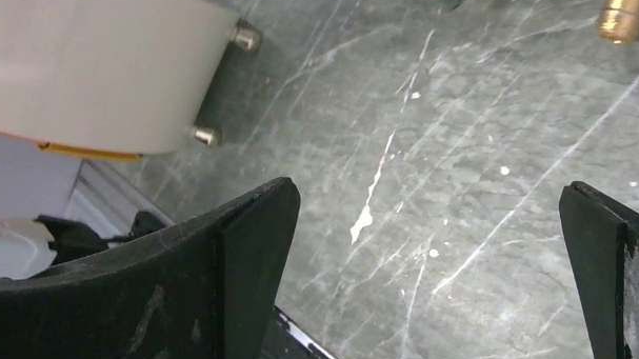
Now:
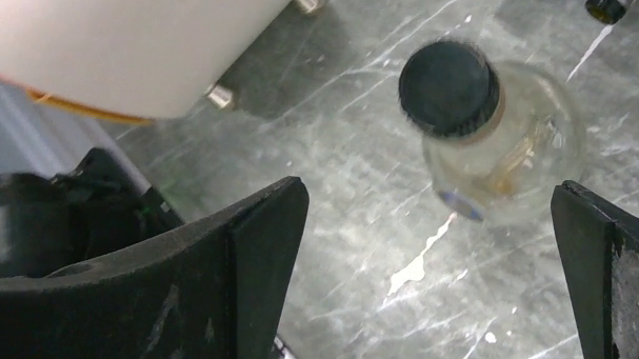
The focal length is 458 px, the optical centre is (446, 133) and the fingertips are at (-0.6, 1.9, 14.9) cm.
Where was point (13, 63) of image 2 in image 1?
[9, 121]
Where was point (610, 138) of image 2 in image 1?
[481, 47]
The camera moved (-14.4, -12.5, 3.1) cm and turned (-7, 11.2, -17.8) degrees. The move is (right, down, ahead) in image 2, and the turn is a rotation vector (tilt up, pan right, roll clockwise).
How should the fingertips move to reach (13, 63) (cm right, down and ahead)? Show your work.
Match in image 1: (9, 121)
Lens distortion: small
Without the rotation = (9, 121) rotated by (7, -11.2, 17.8) degrees = (-180, -135)
Parallax in y = -135 − 63 = -198 px
Pixels from centre = -135 − 133 = -268 px
Depth = (focal length × move down − pixels from centre × move ahead) ÷ parallax = (458 × (-12.5) − (-268) × 3.1) ÷ (-198) = (-5725 − (-830.8)) ÷ (-198) = -4894.2 ÷ (-198) = 24.7 cm
Right of the camera ≈ -23.7 cm
Down from the camera ≈ -3.8 cm
Offset = (right, down, depth) − fingertips = (-23.7, -3.8, 24.7) − (-0.6, 1.9, 14.9) = (-23.1, -5.7, 9.8) cm
Would closing now pinch that exact spot? no
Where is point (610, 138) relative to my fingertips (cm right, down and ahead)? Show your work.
Match in image 1: (481, 47)
Lens distortion: small
Without the rotation = (481, 47) rotated by (7, -11.2, 17.8) degrees = (426, -10)
Parallax in x = 426 − 610 = -184 px
Pixels from centre = 426 − 446 = -20 px
Depth = (focal length × move right − pixels from centre × move ahead) ÷ parallax = (458 × (-14.4) − (-20) × 3.1) ÷ (-184) = (-6595.2 − (-62)) ÷ (-184) = -6533.2 ÷ (-184) = 35.5 cm
Right of the camera = (x − centre x) × depth ÷ focal length = (610 − 446) × 35.5 ÷ 458 = 12.7 cm
Down from the camera = (y − centre y) × depth ÷ focal length = (138 − 133) × 35.5 ÷ 458 = 0.4 cm
Offset = (right, down, depth) − fingertips = (12.7, 0.4, 35.5) − (-0.6, 1.9, 14.9) = (13.3, -1.5, 20.6) cm
Would closing now pinch that exact spot? no
